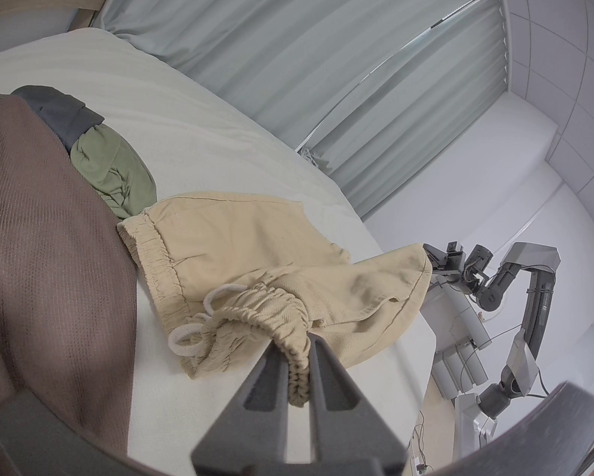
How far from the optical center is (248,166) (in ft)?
1.643

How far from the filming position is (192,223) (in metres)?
0.208

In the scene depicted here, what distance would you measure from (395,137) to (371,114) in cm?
42.4

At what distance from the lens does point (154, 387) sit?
0.356 ft

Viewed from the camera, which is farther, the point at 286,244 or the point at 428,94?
the point at 428,94

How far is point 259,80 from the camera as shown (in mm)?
877

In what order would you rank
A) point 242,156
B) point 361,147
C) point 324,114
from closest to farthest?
point 242,156
point 324,114
point 361,147

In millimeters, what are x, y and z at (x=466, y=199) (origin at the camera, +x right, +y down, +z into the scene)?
(1824, -407, 1665)

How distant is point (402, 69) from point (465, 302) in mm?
2461

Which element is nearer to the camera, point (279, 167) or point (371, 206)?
point (279, 167)

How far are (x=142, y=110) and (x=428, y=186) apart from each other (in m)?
2.420

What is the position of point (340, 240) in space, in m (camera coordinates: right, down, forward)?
(0.154, 0.009, 0.677)

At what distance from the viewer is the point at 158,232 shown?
16.8cm

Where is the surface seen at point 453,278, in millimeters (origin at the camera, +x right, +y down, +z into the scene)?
(361, 94, 370)

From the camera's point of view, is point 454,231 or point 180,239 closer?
point 180,239

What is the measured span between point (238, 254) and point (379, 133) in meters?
1.651

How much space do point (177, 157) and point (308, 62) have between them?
1.050 m

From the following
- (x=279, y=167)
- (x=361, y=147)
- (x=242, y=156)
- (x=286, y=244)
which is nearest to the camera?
(x=286, y=244)

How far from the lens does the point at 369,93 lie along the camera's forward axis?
1101mm

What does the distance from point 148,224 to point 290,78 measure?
1173 mm

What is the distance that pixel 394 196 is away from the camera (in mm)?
2104

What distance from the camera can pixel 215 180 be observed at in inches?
13.69

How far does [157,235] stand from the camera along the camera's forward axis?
0.545 feet
